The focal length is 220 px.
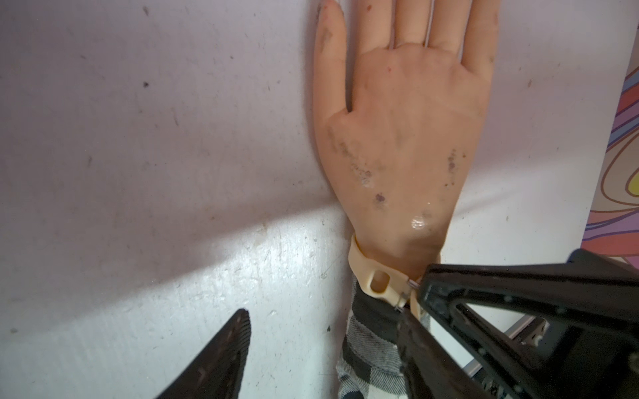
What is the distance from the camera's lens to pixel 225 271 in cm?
11.9

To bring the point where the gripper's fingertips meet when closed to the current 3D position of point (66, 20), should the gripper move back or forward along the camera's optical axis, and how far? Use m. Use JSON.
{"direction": "back", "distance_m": 0.020}

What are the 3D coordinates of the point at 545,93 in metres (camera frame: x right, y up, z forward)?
(0.247, 0.106, 0.243)

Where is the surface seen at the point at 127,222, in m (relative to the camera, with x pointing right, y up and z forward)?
(-0.081, -0.010, 0.095)

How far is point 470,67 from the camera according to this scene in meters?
0.121

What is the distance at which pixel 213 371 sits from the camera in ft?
0.215

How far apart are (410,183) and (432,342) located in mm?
70

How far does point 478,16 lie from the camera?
0.392 ft

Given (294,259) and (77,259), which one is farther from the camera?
(294,259)

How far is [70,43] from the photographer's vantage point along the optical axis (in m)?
0.076

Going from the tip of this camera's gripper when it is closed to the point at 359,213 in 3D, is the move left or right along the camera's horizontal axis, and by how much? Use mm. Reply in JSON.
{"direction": "right", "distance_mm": 23}

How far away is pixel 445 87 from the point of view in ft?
0.382

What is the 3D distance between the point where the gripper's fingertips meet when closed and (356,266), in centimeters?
5.0

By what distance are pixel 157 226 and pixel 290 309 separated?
3.50 inches

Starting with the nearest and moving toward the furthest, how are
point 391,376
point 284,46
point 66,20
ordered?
point 66,20 → point 284,46 → point 391,376

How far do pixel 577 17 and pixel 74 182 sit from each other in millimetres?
446

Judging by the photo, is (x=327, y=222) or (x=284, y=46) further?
(x=327, y=222)

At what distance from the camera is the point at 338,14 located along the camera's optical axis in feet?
0.348

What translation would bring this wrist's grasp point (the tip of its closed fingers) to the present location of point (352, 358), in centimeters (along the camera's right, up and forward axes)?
(2.1, -4.7, 4.9)

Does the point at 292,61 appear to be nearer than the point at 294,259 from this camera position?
Yes

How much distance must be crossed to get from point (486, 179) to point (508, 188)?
0.052m

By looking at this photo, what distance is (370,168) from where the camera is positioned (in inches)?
4.62

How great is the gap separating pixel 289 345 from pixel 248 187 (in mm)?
106

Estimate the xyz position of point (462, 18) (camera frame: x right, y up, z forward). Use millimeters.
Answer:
(75, 88, 117)

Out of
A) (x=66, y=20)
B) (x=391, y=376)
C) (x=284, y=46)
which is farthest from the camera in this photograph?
(x=391, y=376)

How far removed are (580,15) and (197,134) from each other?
16.12 inches

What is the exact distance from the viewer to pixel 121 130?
8.7 centimetres
